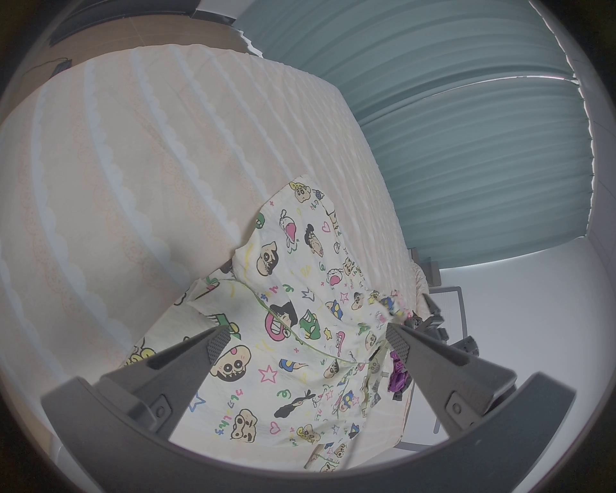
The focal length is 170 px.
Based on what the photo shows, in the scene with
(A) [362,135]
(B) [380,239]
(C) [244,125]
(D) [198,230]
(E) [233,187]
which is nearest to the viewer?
(D) [198,230]

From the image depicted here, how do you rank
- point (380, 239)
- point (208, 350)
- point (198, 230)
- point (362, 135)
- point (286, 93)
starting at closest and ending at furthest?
point (208, 350), point (198, 230), point (286, 93), point (380, 239), point (362, 135)

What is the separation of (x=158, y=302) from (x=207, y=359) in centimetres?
9.1

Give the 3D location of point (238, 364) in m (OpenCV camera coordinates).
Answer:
(-0.075, 0.130, 0.150)

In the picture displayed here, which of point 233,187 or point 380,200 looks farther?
point 380,200

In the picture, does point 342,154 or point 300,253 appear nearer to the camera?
point 300,253

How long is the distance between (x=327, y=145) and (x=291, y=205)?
0.29 metres

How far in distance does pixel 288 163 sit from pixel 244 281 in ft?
0.73

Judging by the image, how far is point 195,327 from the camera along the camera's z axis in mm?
128

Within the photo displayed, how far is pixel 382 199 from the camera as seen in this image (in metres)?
0.84

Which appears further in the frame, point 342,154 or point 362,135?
point 362,135

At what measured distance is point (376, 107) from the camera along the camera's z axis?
97.1 centimetres

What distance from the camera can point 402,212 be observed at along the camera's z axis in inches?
57.02

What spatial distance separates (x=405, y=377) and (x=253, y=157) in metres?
0.93

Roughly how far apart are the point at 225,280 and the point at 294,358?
14.2 cm

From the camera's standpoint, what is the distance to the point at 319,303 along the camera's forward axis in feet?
0.87

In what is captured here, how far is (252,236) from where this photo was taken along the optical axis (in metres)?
0.19

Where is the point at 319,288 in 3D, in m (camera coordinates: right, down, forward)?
(0.020, 0.071, 0.276)

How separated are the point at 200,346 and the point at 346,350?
0.33 meters

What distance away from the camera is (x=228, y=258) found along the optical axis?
17.5cm

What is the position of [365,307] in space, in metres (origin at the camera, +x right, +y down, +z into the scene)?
(0.153, 0.162, 0.410)

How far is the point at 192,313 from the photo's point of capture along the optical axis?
0.13 meters

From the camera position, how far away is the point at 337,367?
27.7 centimetres
